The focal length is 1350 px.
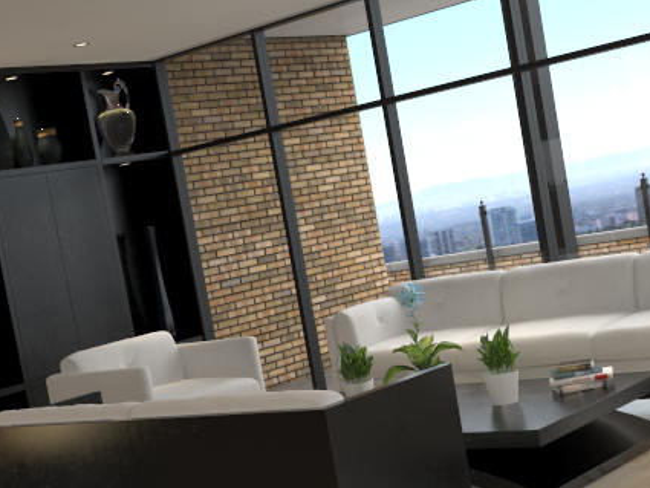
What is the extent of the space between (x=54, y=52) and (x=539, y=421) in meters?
4.50

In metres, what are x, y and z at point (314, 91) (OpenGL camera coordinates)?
(-0.08, 1.04, -9.43)

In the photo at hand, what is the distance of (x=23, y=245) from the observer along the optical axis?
899 centimetres

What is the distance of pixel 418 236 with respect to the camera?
907 cm

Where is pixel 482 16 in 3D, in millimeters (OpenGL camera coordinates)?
(954, 1389, -8594)

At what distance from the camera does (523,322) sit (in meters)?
8.18

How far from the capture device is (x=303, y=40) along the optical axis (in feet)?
30.9

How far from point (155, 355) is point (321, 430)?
12.2 feet

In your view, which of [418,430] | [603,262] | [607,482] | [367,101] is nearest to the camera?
[418,430]

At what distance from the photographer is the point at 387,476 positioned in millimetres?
4795

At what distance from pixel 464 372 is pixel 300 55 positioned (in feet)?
9.06

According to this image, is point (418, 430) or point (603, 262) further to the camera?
point (603, 262)

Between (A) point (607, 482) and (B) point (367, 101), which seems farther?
(B) point (367, 101)

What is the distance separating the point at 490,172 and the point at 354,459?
4315 mm

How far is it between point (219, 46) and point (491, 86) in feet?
7.34

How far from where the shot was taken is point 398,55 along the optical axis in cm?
899

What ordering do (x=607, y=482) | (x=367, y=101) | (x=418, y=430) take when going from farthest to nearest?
(x=367, y=101) > (x=607, y=482) > (x=418, y=430)

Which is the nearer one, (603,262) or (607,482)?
(607,482)

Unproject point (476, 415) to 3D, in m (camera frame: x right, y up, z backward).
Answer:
(0.70, -0.79, -6.28)

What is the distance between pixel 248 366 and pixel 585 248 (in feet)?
7.08

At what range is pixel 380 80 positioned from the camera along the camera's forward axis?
9.03m

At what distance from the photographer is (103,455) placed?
5.26 m

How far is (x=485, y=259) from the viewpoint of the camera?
8.78 metres
